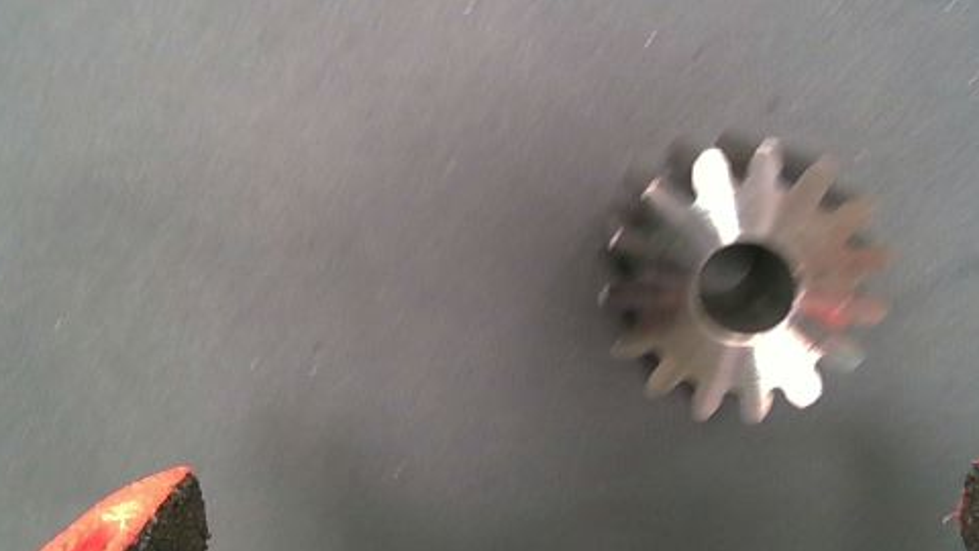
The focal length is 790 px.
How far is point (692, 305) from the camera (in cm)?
11.4
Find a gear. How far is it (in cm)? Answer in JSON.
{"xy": [741, 260], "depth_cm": 12.6}
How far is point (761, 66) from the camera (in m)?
0.127
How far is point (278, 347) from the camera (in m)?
0.143
